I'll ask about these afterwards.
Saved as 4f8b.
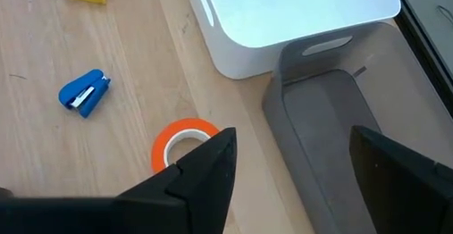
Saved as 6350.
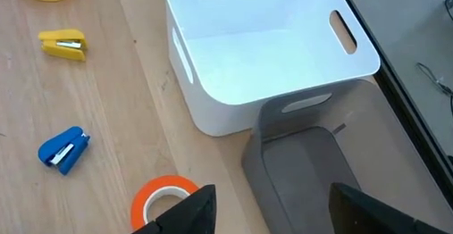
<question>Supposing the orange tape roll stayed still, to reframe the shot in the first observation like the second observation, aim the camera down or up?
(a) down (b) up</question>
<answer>(b)</answer>
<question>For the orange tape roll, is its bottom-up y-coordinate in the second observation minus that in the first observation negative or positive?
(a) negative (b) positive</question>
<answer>(a)</answer>
